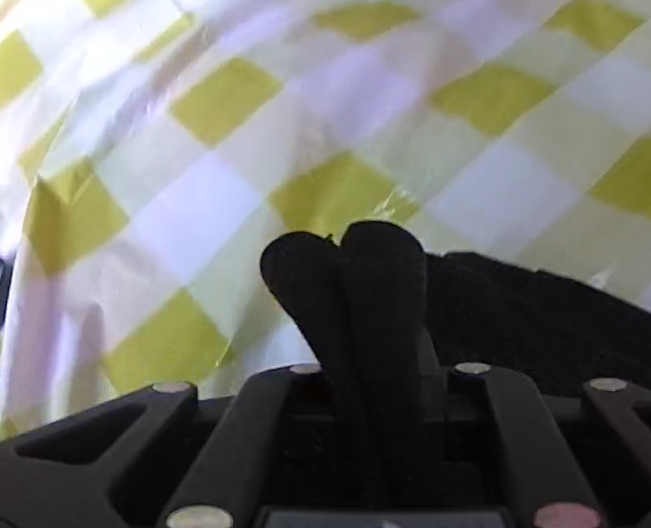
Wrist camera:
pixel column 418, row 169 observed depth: 29 cm
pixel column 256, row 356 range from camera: 24 cm
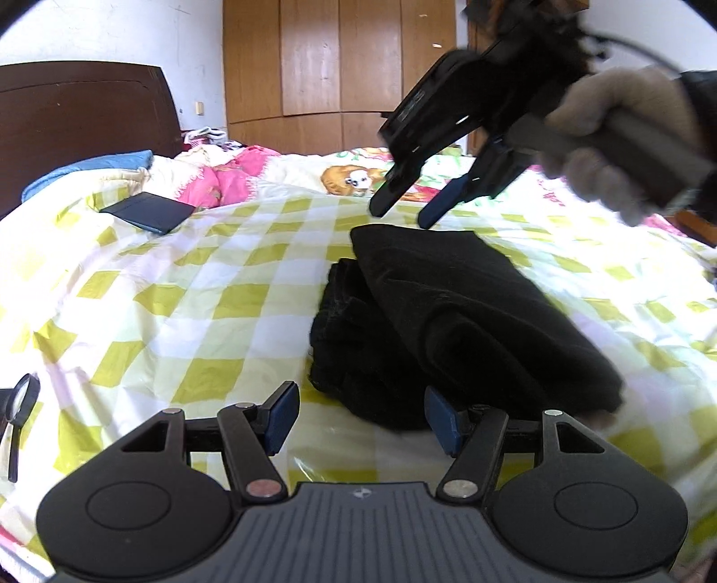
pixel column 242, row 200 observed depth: 68 cm
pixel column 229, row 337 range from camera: 28 cm
